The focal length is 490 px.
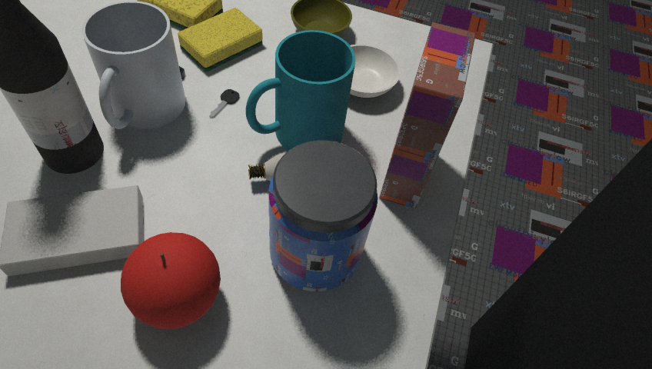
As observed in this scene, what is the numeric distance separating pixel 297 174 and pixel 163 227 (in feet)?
0.584

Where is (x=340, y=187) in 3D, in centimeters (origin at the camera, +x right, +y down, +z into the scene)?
(1.2, 0.3, 38.4)

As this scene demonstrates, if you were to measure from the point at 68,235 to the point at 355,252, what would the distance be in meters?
0.262

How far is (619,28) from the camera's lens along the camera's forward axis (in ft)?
7.766

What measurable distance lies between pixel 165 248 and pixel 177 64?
0.232m

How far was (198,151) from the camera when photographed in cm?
54.6

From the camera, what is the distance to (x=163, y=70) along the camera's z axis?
510 millimetres

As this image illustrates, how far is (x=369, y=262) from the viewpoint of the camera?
0.485 metres

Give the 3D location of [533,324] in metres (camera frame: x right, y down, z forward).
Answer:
(0.411, 0.277, 0.976)

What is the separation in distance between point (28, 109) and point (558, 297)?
34.39 inches

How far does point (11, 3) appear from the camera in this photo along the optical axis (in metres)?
0.378

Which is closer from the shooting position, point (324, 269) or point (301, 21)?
point (324, 269)

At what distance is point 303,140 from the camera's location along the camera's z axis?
53.2 centimetres

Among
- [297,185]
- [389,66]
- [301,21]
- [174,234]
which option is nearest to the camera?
[297,185]

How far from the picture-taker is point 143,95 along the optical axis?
517 mm

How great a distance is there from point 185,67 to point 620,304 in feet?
2.196

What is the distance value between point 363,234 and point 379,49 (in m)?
0.315

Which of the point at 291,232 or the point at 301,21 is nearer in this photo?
the point at 291,232

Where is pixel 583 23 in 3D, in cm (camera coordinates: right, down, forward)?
(123.4, -77.1, 236.4)

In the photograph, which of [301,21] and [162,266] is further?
[301,21]

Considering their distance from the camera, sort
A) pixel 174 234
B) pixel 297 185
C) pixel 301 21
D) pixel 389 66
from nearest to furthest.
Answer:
pixel 297 185 < pixel 174 234 < pixel 389 66 < pixel 301 21

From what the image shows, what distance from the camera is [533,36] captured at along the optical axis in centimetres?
227.2

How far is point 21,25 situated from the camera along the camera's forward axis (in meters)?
0.390
